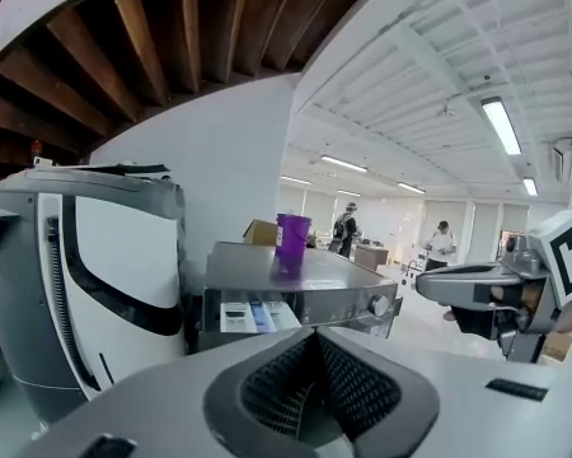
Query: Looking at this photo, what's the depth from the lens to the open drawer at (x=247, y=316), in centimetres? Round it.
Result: Approximately 40 cm
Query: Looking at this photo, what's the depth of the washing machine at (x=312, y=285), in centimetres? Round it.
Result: Approximately 49 cm
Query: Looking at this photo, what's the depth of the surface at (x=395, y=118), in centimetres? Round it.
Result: Approximately 223 cm
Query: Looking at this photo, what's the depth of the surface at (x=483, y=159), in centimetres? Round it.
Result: Approximately 223 cm
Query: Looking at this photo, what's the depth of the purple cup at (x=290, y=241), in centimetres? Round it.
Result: Approximately 83 cm
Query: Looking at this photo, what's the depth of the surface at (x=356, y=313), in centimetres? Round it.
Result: Approximately 50 cm
